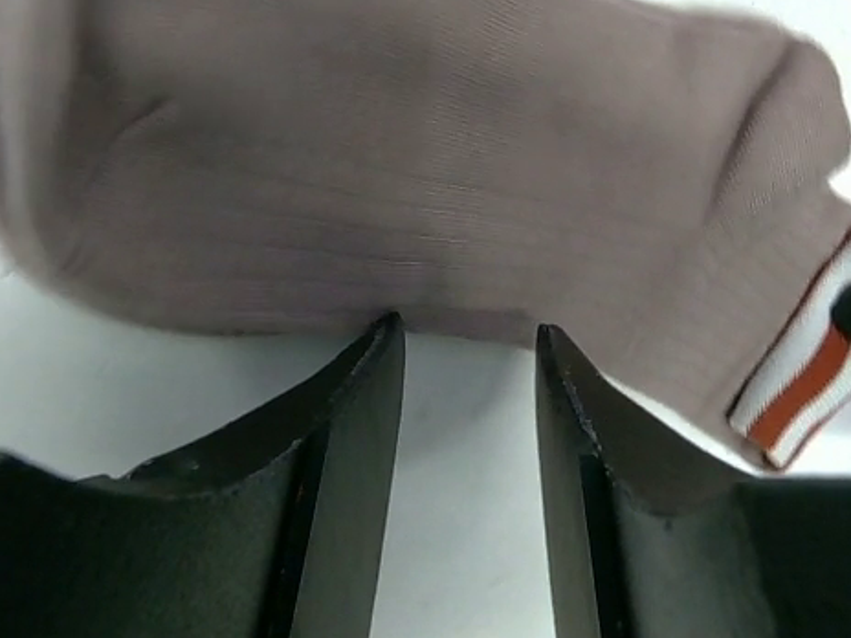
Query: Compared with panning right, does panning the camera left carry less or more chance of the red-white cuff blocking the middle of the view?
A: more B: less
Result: B
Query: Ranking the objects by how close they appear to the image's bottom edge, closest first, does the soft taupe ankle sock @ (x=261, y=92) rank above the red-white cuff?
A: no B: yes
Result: A
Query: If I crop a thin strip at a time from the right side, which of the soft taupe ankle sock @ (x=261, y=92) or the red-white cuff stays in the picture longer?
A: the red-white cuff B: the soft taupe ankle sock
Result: B
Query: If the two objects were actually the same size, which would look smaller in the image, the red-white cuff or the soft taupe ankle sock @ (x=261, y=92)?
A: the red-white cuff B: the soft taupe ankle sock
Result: A
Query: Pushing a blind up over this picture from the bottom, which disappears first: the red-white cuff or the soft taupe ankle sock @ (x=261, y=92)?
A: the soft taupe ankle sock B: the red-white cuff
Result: B
